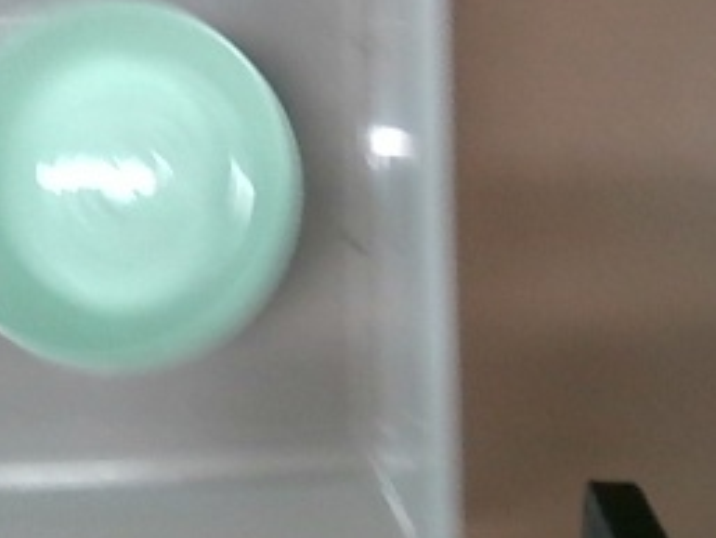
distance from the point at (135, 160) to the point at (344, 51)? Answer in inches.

3.4

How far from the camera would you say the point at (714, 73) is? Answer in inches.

16.1

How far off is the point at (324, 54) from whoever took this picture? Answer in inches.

15.5

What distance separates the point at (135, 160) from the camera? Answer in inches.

15.4

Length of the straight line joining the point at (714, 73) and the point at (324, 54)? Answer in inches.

5.9

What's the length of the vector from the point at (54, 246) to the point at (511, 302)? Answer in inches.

6.7

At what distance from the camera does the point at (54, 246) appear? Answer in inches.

15.4

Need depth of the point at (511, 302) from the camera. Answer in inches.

16.1

